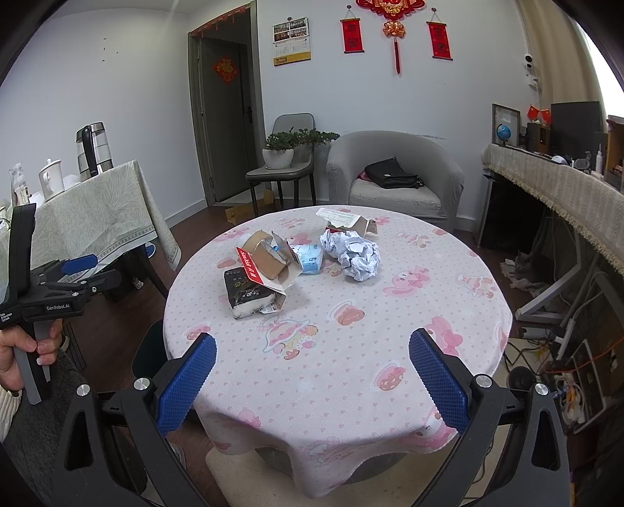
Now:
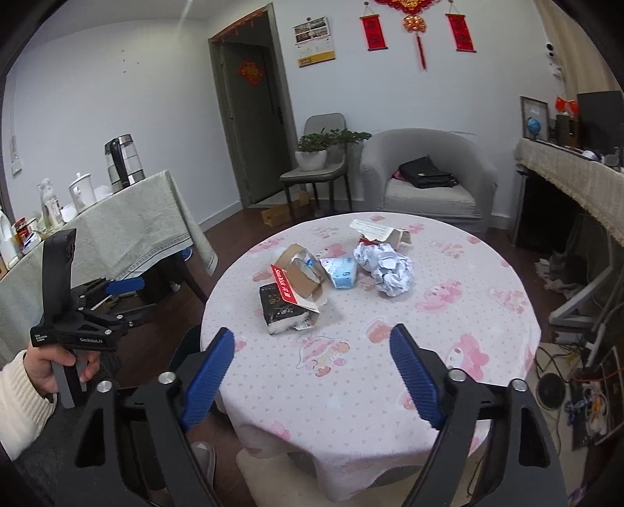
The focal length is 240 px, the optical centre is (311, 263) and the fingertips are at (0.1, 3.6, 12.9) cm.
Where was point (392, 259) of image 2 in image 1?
[359, 244]
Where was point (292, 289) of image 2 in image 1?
[258, 271]
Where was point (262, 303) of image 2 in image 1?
[227, 287]
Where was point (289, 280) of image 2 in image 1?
[255, 262]
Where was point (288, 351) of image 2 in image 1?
[254, 335]
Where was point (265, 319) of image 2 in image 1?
[229, 303]
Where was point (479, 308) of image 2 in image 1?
[448, 293]
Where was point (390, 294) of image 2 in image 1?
[358, 278]
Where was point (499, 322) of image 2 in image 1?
[469, 305]
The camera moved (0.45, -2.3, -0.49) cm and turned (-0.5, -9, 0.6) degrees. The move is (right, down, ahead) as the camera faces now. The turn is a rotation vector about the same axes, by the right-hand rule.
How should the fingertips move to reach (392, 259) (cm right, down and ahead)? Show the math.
Match in image 1: (359, 244)
Lens distortion: small
Corrected for the turn = (359, 244) rotated by (0.5, 9, -0.6) degrees = (400, 240)
Shift in y = 240 − 259 = -19 px
Pixels from centre = 240 − 263 = -23 px
Depth = (focal length × move down − pixels from centre × move ahead) ÷ shift = (240 × (-2.3) − (-23) × (-0.49)) ÷ (-19) = (-552 − 11.27) ÷ (-19) = -563.27 ÷ (-19) = 29.6 cm
Right of the camera ≈ 10.4 cm
Down from the camera ≈ -0.4 cm
From the fingertips = (right, down, depth) − fingertips = (10.4, -0.4, 29.6) − (0.1, 3.6, 12.9) = (10.3, -4.0, 16.7) cm
Would the fingertips close on that exact spot? no
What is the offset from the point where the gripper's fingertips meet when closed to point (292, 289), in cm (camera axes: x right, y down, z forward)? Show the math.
Match in image 1: (258, 271)
Lens distortion: small
Corrected for the turn = (258, 271) rotated by (0.5, 9, -0.6) degrees = (297, 269)
Shift in y = 269 − 289 = -20 px
Pixels from centre = 269 − 263 = 6 px
Depth = (focal length × move down − pixels from centre × move ahead) ÷ shift = (240 × (-2.3) − 6 × (-0.49)) ÷ (-20) = (-552 − (-2.94)) ÷ (-20) = -549.06 ÷ (-20) = 27.5 cm
Right of the camera = (x − centre x) × depth ÷ focal length = (292 − 311) × 27.5 ÷ 240 = -2.2 cm
Down from the camera = (y − centre y) × depth ÷ focal length = (289 − 263) × 27.5 ÷ 240 = 3.0 cm
From the fingertips = (right, down, depth) − fingertips = (-2.2, 3.0, 27.5) − (0.1, 3.6, 12.9) = (-2.3, -0.6, 14.6) cm
Would the fingertips close on that exact spot? no
